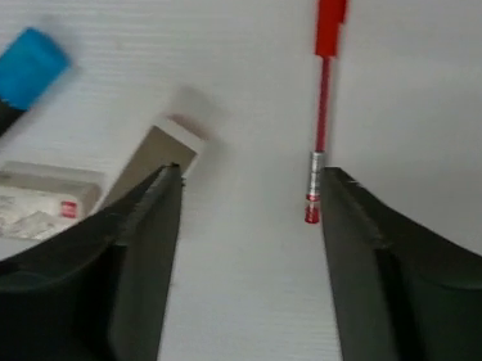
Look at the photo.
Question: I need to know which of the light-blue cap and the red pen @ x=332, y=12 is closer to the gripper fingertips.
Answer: the red pen

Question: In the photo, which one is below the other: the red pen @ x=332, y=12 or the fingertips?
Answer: the fingertips

